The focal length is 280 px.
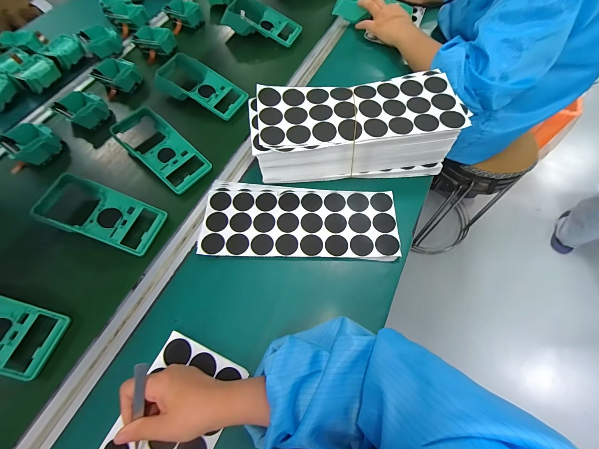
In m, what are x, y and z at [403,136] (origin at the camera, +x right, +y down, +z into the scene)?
(0.151, -0.128, 0.407)

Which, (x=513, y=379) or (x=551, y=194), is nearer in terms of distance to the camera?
(x=513, y=379)

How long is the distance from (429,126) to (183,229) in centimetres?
40.7

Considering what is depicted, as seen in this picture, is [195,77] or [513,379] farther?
[513,379]

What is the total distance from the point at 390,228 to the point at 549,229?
1296mm

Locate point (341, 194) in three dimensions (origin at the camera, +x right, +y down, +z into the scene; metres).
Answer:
(0.069, -0.049, 0.462)

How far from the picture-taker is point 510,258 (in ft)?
3.869

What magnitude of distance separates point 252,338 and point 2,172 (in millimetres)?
550

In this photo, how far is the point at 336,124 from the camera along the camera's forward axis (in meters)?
0.405

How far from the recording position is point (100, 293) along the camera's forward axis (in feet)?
1.327

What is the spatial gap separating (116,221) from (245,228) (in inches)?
8.11

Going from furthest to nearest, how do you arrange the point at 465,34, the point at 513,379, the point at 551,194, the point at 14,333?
the point at 551,194 > the point at 513,379 > the point at 465,34 > the point at 14,333

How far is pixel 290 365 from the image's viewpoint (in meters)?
0.283

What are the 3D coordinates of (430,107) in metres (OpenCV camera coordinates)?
(0.197, -0.176, 0.421)

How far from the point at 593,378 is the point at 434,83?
127.4cm

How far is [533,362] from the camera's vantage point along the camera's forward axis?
3.473 feet

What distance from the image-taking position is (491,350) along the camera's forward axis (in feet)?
3.629

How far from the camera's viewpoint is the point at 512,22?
0.448m

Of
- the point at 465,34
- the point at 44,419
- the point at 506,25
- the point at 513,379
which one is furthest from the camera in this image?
the point at 513,379

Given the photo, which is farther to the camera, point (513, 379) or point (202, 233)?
point (513, 379)

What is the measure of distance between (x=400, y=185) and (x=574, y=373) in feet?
3.836

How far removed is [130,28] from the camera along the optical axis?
705 millimetres

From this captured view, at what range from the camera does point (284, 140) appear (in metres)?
0.397
